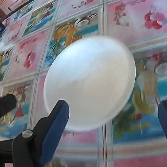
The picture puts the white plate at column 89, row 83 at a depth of 22.5 cm.
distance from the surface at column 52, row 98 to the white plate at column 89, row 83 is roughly 5.6 cm
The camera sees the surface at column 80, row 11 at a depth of 34.9 cm.
